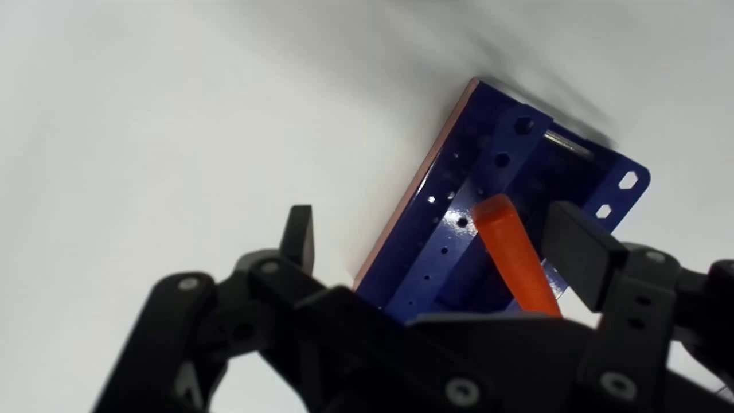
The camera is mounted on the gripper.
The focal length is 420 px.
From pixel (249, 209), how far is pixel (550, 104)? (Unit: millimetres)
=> 190 mm
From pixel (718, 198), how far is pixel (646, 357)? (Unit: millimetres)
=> 252 mm
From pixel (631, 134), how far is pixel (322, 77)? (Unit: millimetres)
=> 183 mm
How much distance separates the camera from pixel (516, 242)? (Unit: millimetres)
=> 207 mm
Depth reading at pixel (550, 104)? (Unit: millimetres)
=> 242 mm
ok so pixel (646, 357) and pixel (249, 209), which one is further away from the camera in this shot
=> Pixel (249, 209)
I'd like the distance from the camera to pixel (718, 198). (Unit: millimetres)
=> 261 mm
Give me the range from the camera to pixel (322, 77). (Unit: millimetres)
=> 237 mm
